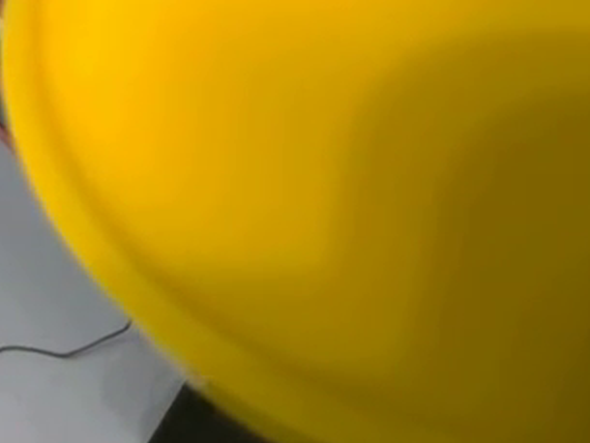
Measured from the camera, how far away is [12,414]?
4.358 feet

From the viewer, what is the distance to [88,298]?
140.4 centimetres

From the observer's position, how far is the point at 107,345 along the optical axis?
1.34 m

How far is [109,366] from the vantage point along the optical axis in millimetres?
1326

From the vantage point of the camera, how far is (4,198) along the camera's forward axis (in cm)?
155.2

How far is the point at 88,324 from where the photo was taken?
4.513 feet

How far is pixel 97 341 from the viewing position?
1353mm

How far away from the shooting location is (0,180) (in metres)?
1.57
